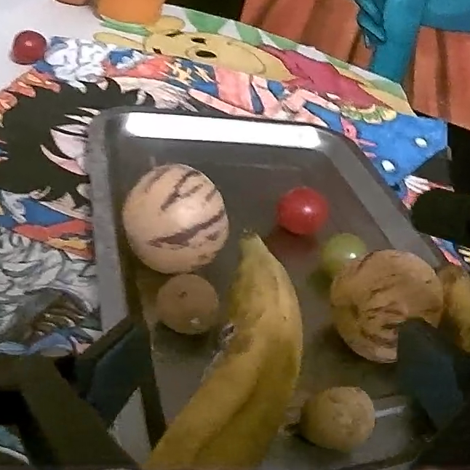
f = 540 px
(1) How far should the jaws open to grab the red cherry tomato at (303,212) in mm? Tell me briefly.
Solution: Around 31 millimeters, I'd say.
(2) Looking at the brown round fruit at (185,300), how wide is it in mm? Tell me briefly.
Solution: Maybe 27 millimeters.
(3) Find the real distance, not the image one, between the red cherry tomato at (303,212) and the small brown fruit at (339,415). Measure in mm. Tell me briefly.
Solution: 146 millimeters
